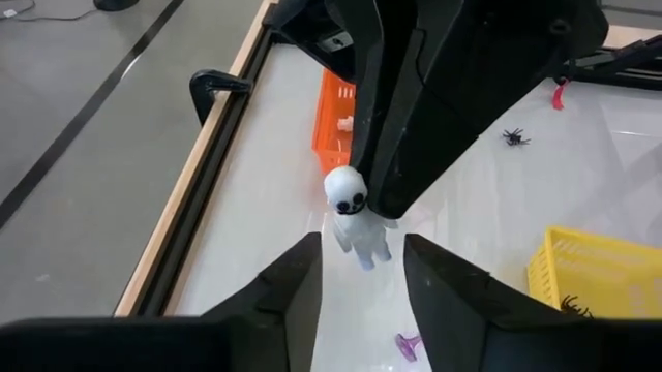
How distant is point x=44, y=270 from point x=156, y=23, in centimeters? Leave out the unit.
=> 154.1
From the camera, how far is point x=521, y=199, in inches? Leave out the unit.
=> 14.9
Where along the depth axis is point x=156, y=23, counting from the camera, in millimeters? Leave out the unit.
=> 1996
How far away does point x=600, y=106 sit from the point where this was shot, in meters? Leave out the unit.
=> 0.472
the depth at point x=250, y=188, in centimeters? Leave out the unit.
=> 37.0
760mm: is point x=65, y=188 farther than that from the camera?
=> Yes.
